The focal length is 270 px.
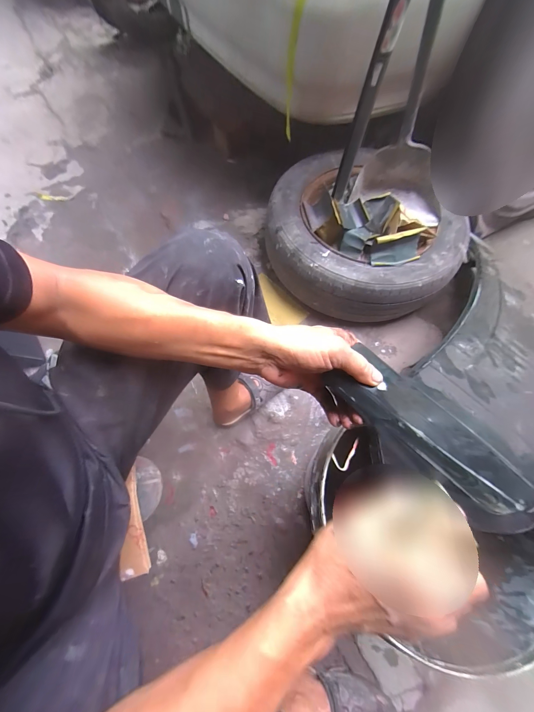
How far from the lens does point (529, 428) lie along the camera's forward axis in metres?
0.327

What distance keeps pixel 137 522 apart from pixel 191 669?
324mm

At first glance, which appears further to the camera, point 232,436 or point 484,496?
point 232,436

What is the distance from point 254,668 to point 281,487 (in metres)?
0.492

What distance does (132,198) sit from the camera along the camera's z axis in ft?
3.408

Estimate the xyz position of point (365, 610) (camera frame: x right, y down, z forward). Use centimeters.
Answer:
(7.4, 19.2, 20.1)

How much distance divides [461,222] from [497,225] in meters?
0.400

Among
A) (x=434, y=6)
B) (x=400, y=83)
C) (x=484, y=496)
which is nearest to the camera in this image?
(x=484, y=496)

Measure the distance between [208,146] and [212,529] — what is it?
140.4cm

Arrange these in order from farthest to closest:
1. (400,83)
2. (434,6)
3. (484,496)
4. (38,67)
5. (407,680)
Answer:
(38,67)
(400,83)
(407,680)
(434,6)
(484,496)

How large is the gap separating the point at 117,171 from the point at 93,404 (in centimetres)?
118.0

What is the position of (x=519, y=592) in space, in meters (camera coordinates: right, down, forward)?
(0.329, 0.308, 0.347)

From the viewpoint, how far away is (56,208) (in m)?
1.031

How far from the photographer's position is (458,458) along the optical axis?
27.0 centimetres

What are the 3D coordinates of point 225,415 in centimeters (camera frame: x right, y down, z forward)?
(-9.6, 13.9, 62.1)

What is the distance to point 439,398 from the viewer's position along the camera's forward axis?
0.308 m

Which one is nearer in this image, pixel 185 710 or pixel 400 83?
pixel 185 710

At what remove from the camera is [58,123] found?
128.6cm

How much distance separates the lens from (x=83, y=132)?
122.9cm

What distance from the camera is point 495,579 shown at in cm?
38.2

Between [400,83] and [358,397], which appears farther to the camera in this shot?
[400,83]

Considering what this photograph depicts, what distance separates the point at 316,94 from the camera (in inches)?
27.98

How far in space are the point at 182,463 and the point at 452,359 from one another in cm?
64.0
